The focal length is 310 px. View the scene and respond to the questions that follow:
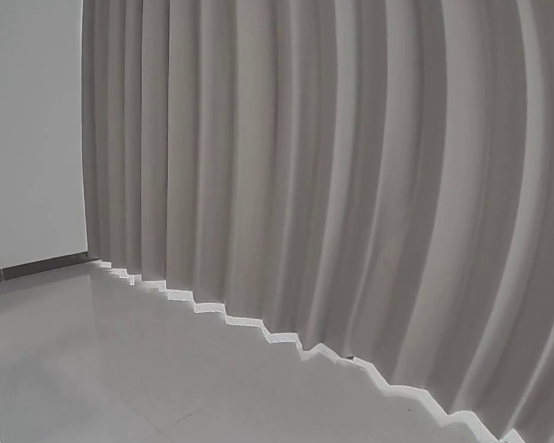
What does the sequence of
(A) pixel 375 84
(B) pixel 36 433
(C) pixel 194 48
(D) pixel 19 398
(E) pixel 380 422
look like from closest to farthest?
(B) pixel 36 433 < (D) pixel 19 398 < (E) pixel 380 422 < (A) pixel 375 84 < (C) pixel 194 48

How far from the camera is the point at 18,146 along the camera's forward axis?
5.299 ft

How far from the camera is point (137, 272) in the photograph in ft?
6.00

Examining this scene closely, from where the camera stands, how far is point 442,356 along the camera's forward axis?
3.310 ft

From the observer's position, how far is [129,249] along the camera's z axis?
1822mm

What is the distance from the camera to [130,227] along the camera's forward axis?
1.80 metres

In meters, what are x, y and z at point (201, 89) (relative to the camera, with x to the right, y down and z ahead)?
(-0.303, -0.612, 1.395)

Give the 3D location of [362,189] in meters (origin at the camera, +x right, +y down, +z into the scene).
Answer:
(0.299, -0.115, 1.153)

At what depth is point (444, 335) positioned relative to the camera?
1011mm

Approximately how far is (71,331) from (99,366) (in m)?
0.34

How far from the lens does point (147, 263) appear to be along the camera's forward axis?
174.0cm

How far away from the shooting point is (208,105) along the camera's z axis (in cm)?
141.4

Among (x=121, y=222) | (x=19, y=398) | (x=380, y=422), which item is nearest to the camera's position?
(x=19, y=398)

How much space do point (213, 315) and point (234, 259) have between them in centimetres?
31.9

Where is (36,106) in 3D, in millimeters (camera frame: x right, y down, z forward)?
(-1528, -918, 1709)

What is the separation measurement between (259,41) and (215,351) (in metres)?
1.29

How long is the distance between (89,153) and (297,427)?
220.5 centimetres

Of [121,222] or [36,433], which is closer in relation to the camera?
[36,433]

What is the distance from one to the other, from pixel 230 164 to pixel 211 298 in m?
0.66

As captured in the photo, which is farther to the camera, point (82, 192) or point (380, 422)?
point (82, 192)

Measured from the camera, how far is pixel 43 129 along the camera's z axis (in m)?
1.77

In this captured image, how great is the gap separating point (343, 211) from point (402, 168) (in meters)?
0.25

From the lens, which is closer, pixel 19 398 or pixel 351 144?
pixel 19 398
